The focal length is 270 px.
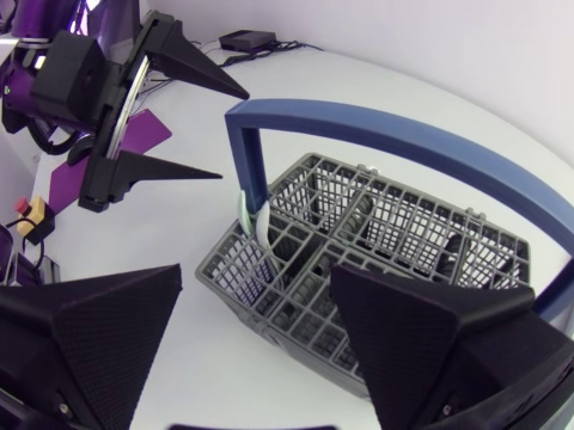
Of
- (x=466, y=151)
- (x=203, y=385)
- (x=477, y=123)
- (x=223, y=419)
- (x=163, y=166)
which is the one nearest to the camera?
(x=466, y=151)

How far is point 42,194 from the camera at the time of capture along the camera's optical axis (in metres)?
0.495

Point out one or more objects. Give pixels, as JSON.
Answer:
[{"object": "blue hoop handle", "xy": [413, 131]}]

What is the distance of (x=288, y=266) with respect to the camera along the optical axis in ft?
0.574

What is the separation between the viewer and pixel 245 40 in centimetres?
80.4

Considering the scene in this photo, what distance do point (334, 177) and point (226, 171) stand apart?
9.84 inches

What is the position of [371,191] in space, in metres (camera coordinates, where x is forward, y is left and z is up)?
(0.208, -0.067, 0.018)

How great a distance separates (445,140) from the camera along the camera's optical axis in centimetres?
8.4

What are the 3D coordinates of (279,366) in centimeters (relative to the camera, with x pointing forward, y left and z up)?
(23.7, 0.4, -14.8)

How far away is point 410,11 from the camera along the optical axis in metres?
0.462

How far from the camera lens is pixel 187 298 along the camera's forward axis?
295 millimetres

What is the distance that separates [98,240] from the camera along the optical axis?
1.207 feet

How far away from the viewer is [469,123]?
1.436ft

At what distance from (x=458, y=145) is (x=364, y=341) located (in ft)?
0.246

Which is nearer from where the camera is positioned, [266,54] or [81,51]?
[81,51]

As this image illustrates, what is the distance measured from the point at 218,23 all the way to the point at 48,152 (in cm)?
134.3

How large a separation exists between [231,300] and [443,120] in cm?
50.9

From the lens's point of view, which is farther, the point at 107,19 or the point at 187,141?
the point at 107,19
